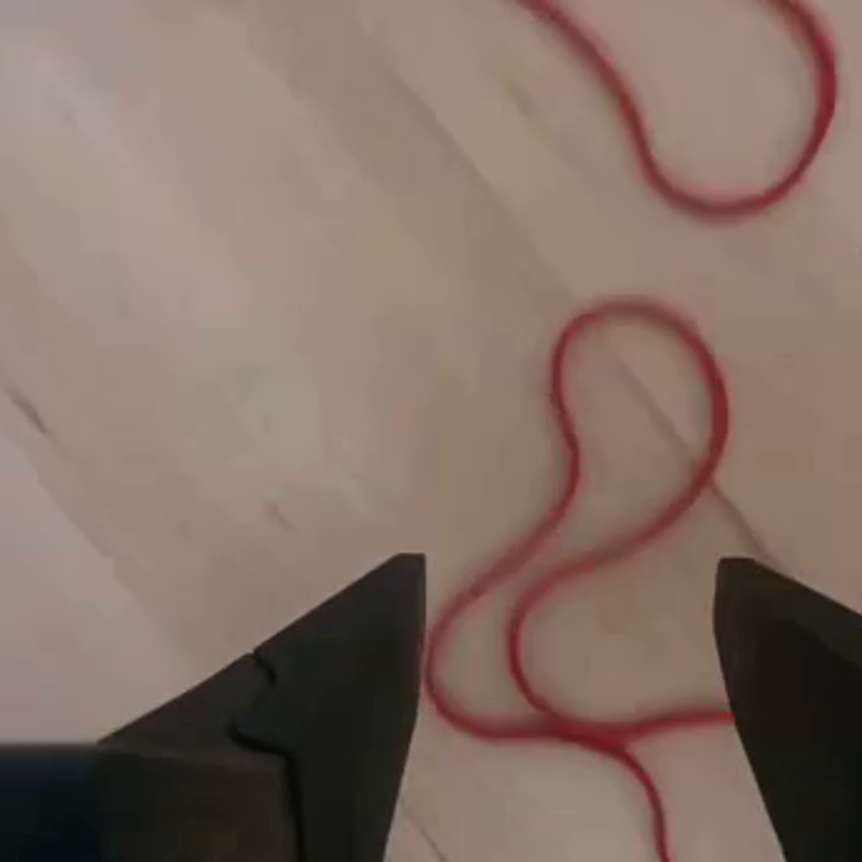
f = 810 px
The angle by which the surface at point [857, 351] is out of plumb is 90 degrees.
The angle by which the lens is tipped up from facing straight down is 5 degrees.
